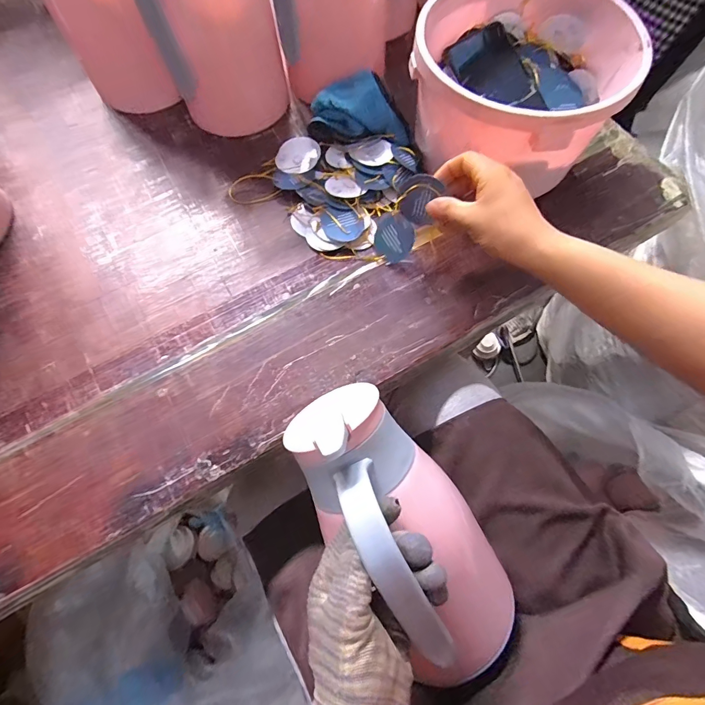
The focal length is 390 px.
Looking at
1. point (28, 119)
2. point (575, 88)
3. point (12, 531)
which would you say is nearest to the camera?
point (12, 531)

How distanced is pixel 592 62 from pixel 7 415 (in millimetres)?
737

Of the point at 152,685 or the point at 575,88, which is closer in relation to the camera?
the point at 575,88

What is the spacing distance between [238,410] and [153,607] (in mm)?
550

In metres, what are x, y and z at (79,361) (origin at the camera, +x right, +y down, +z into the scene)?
(-0.291, 0.009, 0.421)

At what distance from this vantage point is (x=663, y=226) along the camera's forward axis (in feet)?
1.88

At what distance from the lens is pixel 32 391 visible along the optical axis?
41.2 cm

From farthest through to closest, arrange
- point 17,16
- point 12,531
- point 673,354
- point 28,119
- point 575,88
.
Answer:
1. point 17,16
2. point 28,119
3. point 575,88
4. point 12,531
5. point 673,354

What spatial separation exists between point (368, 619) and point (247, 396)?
0.761ft

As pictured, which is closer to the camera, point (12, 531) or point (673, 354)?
point (673, 354)

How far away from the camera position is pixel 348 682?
22.7 centimetres

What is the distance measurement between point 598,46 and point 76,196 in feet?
2.08

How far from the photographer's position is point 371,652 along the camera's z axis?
233 mm

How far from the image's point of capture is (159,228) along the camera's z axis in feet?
1.56

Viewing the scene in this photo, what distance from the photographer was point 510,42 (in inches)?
18.60

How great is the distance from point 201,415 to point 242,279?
158 millimetres

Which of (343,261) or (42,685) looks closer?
(343,261)

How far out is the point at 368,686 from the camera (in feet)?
0.75

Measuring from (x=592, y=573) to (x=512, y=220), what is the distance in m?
0.36

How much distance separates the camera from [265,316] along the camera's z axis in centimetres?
43.3

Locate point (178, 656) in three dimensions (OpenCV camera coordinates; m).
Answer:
(-0.287, 0.500, 0.649)

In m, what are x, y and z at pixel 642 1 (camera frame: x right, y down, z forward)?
(0.437, -0.529, 0.594)

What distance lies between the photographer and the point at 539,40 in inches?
18.25
